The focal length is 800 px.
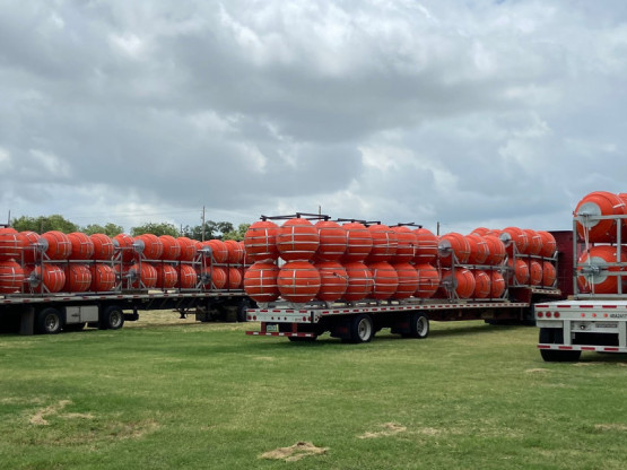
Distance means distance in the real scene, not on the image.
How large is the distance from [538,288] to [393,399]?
61.9ft

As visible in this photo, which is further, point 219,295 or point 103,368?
point 219,295

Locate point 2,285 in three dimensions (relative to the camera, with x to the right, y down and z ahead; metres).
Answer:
(-9.74, 1.58, 25.48)

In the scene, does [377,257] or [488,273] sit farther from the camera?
[488,273]

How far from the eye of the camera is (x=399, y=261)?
2324cm

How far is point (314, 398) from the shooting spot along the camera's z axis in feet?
37.1

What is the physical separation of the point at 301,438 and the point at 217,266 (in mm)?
26002

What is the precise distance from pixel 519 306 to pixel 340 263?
350 inches

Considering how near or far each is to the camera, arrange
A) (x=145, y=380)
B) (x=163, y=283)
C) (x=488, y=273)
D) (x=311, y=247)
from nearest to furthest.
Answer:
(x=145, y=380)
(x=311, y=247)
(x=488, y=273)
(x=163, y=283)

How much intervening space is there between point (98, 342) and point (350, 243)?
757 cm

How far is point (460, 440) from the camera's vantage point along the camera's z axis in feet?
27.2

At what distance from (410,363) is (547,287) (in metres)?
15.1

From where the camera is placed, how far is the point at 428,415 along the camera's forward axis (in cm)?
976

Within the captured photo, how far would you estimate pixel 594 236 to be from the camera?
55.0 ft

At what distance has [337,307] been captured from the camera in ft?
67.7

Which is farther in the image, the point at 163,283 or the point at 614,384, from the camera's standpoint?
the point at 163,283

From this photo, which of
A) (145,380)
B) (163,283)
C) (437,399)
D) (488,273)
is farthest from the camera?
(163,283)

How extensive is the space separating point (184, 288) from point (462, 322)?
11.4 m

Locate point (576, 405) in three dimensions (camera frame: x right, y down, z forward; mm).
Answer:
(3402, 2198, 10293)

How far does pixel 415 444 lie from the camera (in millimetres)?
8123

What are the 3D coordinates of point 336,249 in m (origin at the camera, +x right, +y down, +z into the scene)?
(0.59, 0.37, 20.85)

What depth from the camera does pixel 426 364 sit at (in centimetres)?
1559

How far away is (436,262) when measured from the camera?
2498cm
